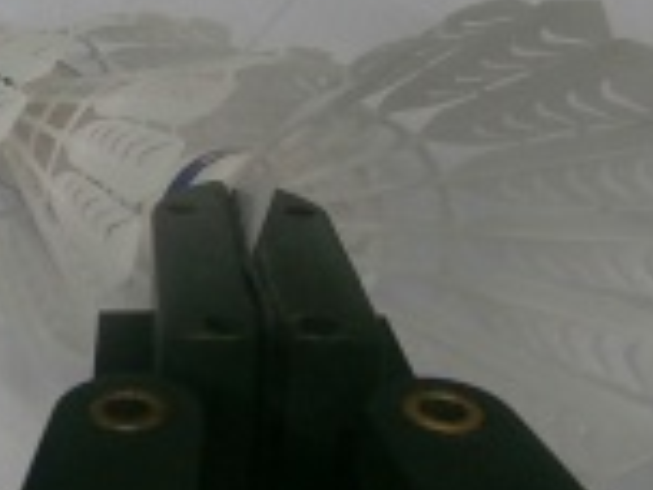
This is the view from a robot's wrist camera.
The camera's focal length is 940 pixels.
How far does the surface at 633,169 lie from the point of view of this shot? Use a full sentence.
The distance between the lens and the surface at 633,169 is 5.8in.
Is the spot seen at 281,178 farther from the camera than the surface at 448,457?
yep
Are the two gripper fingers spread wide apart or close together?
The two fingers are close together, with only a narrow gap between them.
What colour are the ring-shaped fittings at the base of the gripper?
Brass or gold
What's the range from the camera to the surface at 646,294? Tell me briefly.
The surface at 646,294 is at a depth of 5.7in.
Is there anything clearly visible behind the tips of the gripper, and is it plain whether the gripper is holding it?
A pale object with a curved edge is partly visible behind the tips, but it isn't clear whether the gripper is holding it.
